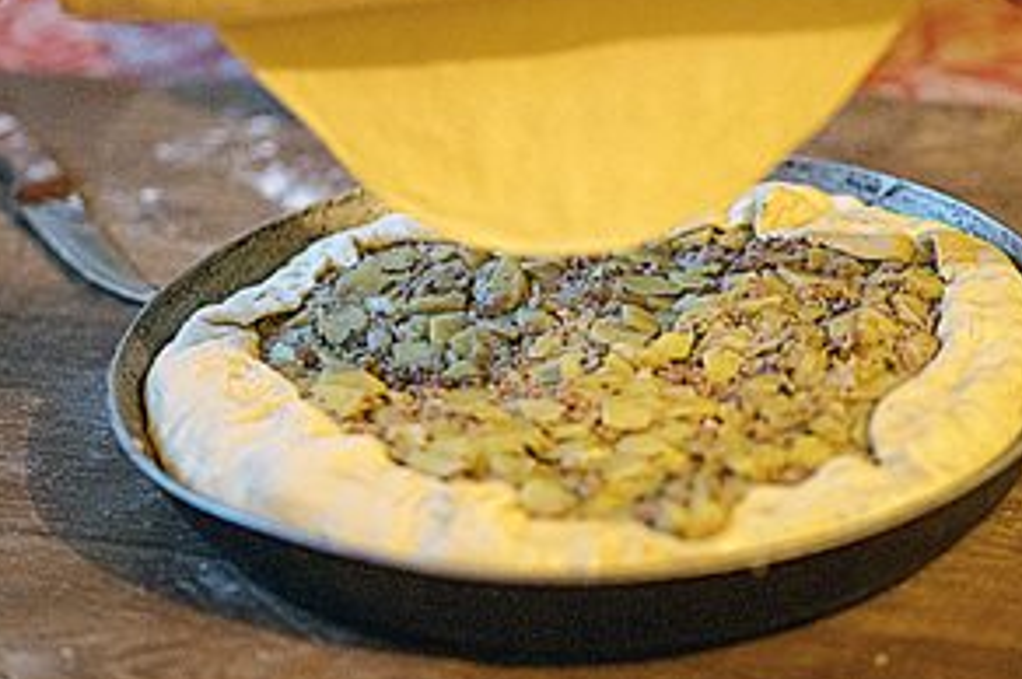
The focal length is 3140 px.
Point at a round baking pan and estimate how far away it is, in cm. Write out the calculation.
Pixel: (586, 600)
Endpoints: (173, 502), (1020, 467)
Size in the image = √((1020 - 173)² + (502 - 467)²) = 848 px
Real size ≈ 28.7 cm
Distance from the camera = focal length × real size / size in the image = 3140 × 28.7 / 848 = 106.3 cm
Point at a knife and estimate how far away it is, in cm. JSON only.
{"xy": [47, 201], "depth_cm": 148.2}
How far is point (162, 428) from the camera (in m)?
1.156
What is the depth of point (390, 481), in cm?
108.8
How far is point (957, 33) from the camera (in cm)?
172.4
